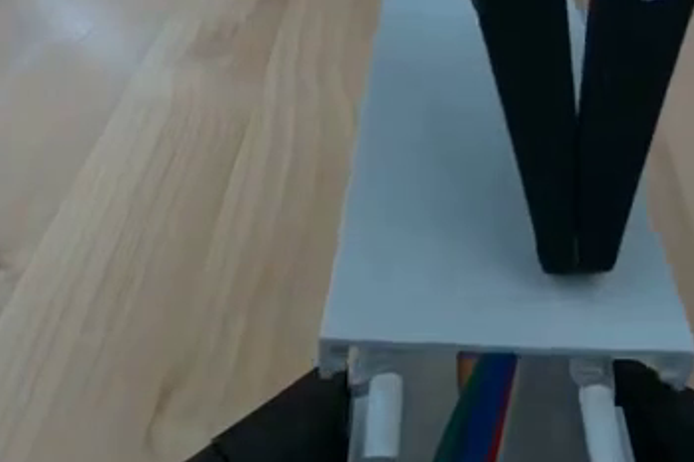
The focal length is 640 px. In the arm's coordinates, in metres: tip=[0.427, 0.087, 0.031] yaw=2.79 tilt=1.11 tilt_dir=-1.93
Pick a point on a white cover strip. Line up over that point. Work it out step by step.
White cover strip: pixel (484, 213)
Spot straight below the gripper: (487, 389)
Gap right in the picture ≈ -0.001 m
Gap up in the picture ≈ 0.020 m
Picture right, in the arm's axes = (cos(yaw), sin(yaw)) = (cos(2.79), sin(2.79)) = (-0.939, 0.344)
Picture up, in the arm's axes = (-sin(yaw), cos(yaw)) = (-0.344, -0.939)
Move = gap right × picture right + gap up × picture up = -0.001 × (-0.939, 0.344) + 0.020 × (-0.344, -0.939) = (-0.006, -0.019) m
Target = tip + move = (0.427, 0.087) + (-0.006, -0.019) = (0.421, 0.068) m
Distance to move = √((-0.006)² + (-0.019)²) = 0.01992 m
Lined up before moving (within 0.02 m)? 0.01992 < 0.02, so yes
